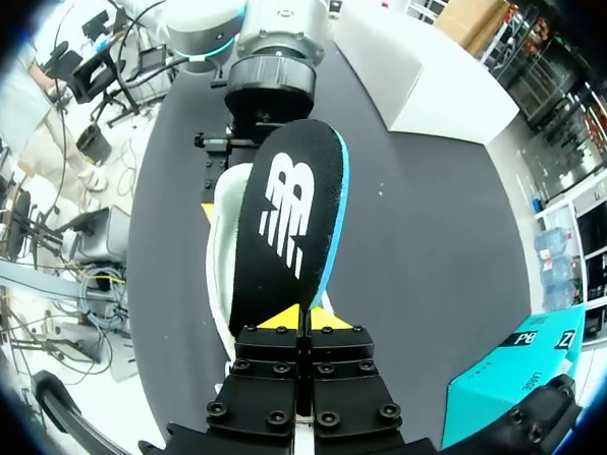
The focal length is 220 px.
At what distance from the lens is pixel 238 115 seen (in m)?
0.16

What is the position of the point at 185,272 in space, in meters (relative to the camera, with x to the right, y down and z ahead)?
(-0.136, 0.051, 0.219)

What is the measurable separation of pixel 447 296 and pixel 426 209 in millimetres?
128

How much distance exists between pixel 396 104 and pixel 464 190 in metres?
0.19

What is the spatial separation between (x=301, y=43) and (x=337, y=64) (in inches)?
11.65

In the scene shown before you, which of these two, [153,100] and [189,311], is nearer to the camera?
[189,311]

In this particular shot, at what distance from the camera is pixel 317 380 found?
0.06 m

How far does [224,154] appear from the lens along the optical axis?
0.19m

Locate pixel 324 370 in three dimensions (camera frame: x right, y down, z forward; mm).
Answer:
(7, 52, 66)

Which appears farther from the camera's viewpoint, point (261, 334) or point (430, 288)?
point (430, 288)

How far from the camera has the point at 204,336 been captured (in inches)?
7.81

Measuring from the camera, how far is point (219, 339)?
0.20 m

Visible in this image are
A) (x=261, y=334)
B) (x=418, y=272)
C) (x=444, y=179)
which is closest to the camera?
(x=261, y=334)

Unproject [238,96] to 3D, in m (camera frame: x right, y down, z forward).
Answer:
(-0.046, -0.092, 0.127)

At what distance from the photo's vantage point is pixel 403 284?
0.24m

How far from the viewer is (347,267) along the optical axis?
0.781ft

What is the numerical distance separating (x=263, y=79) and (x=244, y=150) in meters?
0.17

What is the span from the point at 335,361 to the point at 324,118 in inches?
12.85

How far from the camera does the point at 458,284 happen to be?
0.24 meters

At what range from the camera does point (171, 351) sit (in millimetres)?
186

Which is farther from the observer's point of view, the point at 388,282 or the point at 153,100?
the point at 153,100

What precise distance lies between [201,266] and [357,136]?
281 mm

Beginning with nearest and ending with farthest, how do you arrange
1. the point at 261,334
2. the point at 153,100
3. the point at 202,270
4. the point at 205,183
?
the point at 261,334 < the point at 205,183 < the point at 202,270 < the point at 153,100
